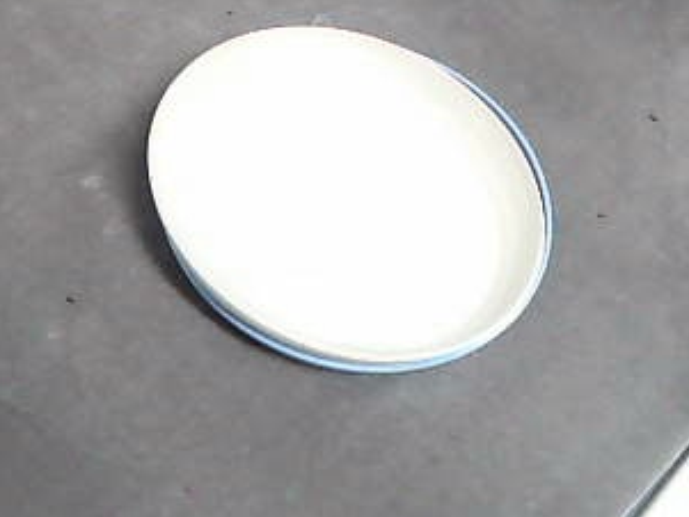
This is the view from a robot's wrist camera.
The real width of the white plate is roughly 20.2cm.
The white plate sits 53.2cm from the camera.
